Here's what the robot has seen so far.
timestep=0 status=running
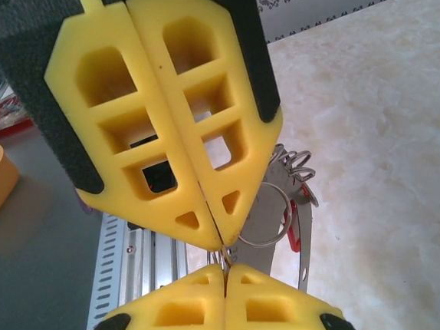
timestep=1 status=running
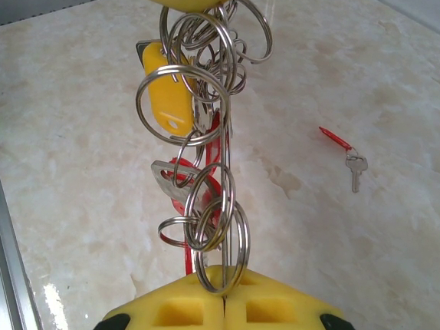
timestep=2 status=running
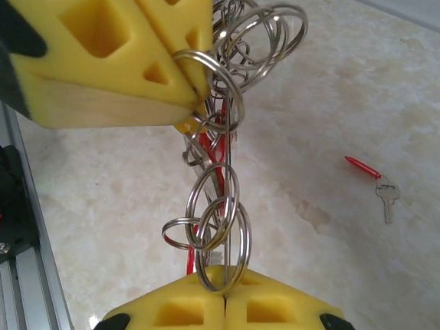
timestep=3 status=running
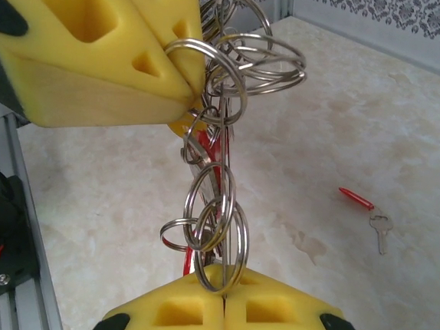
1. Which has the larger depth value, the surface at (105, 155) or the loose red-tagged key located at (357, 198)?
The more distant is the surface at (105, 155).
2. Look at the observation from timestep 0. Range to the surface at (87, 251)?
It's roughly 423mm from the lens.
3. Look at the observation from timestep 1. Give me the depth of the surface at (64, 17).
It's 545mm away.
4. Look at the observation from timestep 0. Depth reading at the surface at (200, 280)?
That's 80mm.
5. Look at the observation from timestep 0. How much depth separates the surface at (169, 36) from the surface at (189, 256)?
Around 304mm, I think.
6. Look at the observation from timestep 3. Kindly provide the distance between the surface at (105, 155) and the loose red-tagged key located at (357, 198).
My estimate is 391mm.
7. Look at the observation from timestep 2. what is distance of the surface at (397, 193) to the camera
Its depth is about 347mm.
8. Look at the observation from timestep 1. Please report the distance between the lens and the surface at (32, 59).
The depth is 476mm.
